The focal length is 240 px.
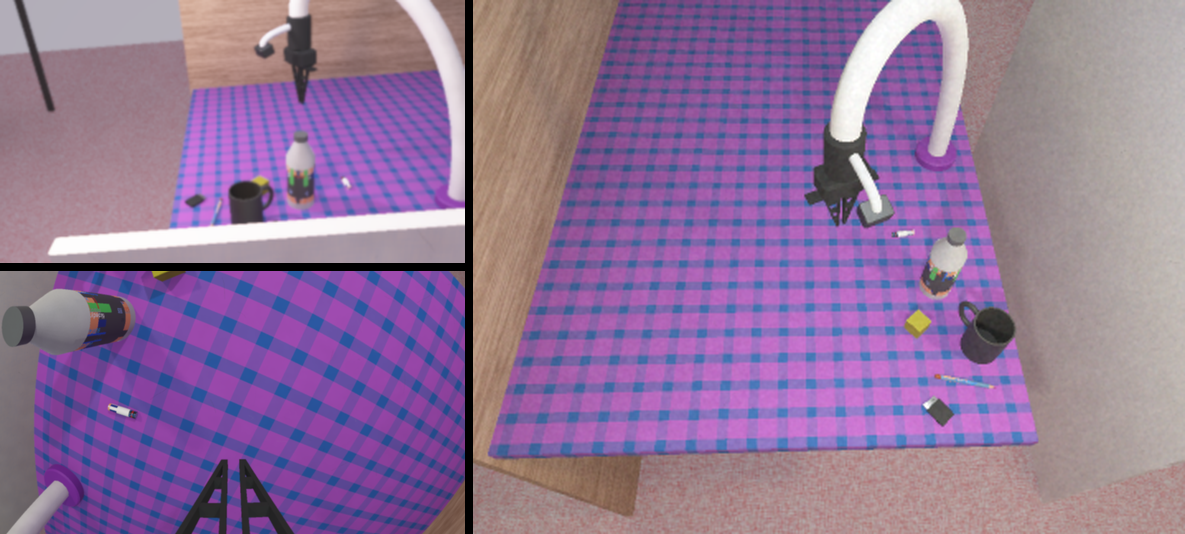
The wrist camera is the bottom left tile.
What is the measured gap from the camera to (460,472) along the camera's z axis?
34.0 cm

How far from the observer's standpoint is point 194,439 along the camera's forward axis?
328 millimetres

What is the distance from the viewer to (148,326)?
0.923 feet

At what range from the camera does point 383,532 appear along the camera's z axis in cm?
38.7

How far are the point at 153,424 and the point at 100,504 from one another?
0.223 meters

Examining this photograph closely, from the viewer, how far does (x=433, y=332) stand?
0.262 m

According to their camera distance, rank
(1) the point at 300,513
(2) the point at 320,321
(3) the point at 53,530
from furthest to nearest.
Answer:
(3) the point at 53,530, (1) the point at 300,513, (2) the point at 320,321

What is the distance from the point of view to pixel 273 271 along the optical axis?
25.5cm

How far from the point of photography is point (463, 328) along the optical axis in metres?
0.253

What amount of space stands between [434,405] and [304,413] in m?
0.234

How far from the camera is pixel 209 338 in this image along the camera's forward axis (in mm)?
284

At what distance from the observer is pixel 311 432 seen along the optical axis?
0.319m

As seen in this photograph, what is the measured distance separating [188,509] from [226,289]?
0.335m

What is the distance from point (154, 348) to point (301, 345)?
7.20 inches

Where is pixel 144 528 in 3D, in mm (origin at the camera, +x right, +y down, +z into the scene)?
(-166, 238, 396)

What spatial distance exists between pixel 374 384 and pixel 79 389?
424mm

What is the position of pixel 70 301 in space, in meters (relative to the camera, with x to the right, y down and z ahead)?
(-0.134, -0.083, 0.157)

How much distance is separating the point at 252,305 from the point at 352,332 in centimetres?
13.1

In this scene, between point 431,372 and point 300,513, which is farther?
point 300,513

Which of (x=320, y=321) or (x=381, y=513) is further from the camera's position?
(x=381, y=513)

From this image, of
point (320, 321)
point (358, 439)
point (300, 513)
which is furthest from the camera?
point (300, 513)

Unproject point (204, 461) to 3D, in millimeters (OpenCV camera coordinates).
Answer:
(-40, 85, 339)
